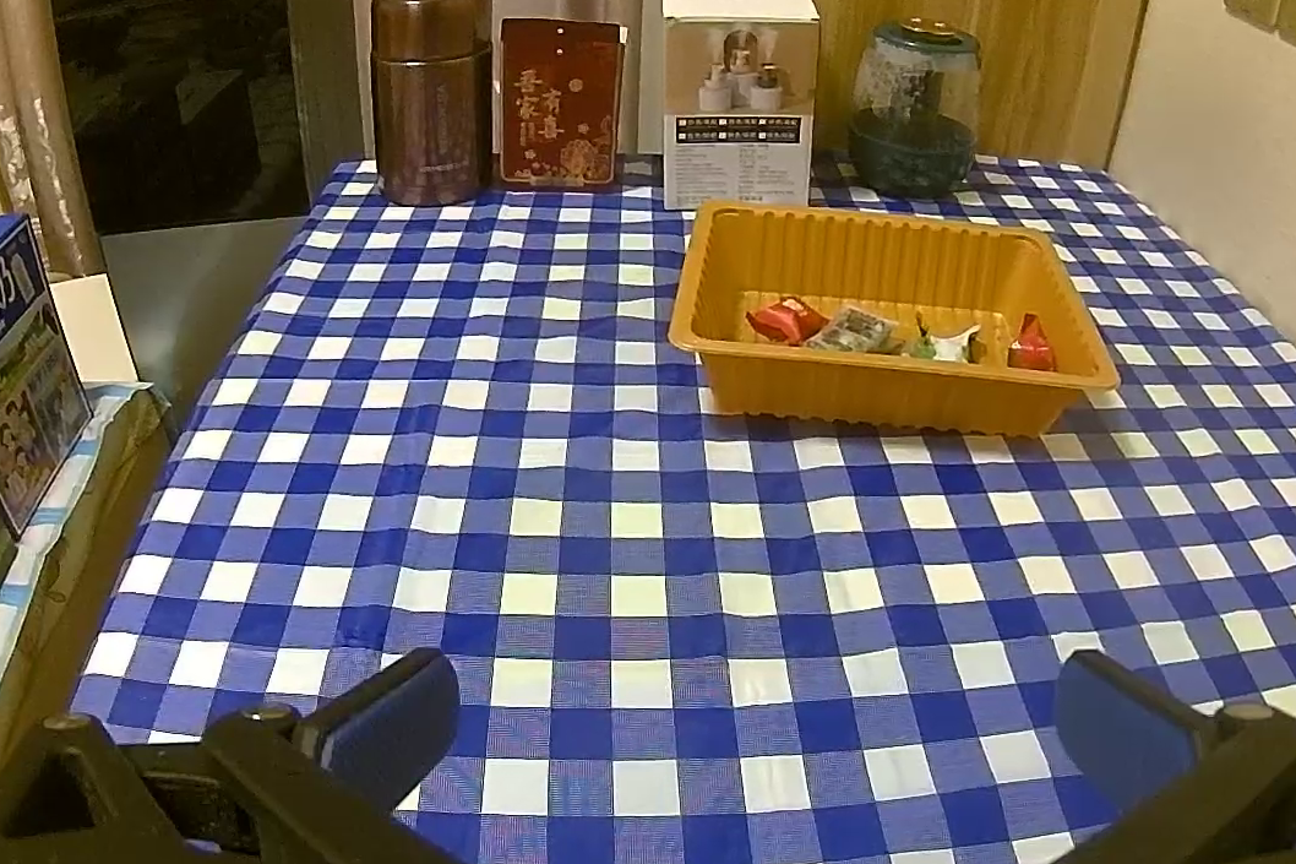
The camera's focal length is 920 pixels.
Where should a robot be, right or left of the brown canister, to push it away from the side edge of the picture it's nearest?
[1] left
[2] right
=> [1]
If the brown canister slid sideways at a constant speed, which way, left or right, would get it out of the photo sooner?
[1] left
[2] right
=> [1]
